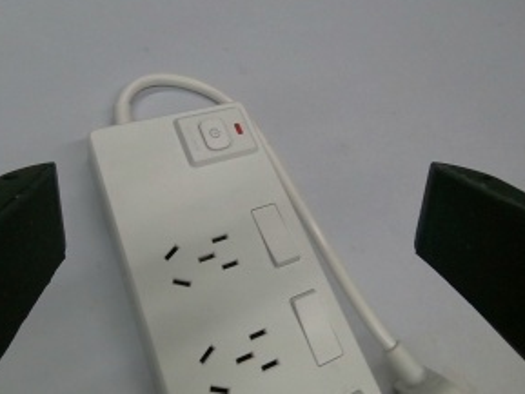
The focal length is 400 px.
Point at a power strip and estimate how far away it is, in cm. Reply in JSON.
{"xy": [244, 325], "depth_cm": 16.6}
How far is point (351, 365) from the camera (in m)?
0.17
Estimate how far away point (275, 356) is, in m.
0.16
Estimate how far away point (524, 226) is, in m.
0.07
